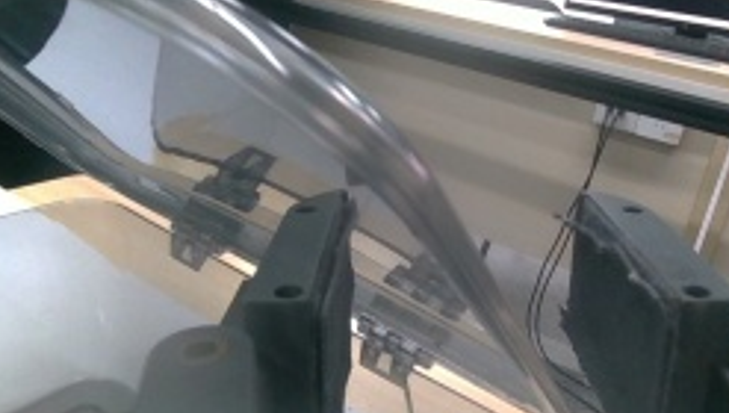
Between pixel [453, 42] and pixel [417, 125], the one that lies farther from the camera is pixel [417, 125].
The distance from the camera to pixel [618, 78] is 91 cm.
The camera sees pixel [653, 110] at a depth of 88 cm.
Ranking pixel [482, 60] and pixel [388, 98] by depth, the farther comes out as pixel [388, 98].
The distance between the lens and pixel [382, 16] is 122 cm.
